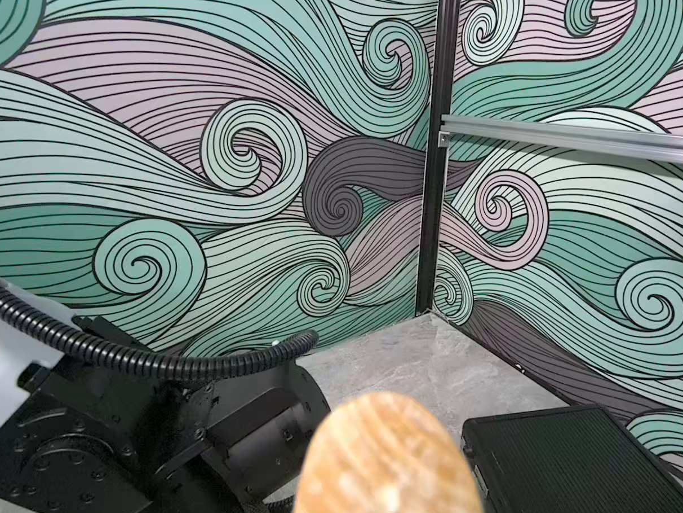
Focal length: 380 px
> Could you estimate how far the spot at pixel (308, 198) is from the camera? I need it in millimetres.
696 millimetres
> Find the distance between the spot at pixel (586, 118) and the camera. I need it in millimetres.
538 millimetres
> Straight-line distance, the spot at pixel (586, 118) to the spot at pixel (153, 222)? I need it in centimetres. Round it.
66 centimetres
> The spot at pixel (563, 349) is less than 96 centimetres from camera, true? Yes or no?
yes
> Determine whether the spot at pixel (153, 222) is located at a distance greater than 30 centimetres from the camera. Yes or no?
yes
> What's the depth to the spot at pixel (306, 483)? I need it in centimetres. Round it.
8 centimetres
